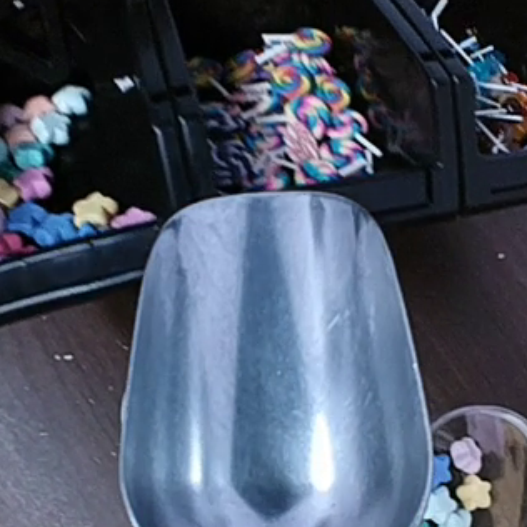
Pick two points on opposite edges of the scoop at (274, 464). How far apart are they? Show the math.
Actual size ≈ 5.7 cm
Endpoints: (120, 464), (429, 464)
Size in the image = 429 − 120 = 309 px
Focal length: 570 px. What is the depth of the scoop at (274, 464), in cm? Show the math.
Distance from the camera = focal length × actual size ÷ size in the image = 570 × 5.7 ÷ 309 = 10.5 cm
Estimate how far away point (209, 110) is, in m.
0.309
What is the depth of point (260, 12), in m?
0.306
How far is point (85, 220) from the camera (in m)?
0.269
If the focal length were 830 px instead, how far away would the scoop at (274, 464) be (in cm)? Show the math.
Distance from the camera = focal length × actual size ÷ size in the image = 830 × 5.7 ÷ 309 = 15.3 cm
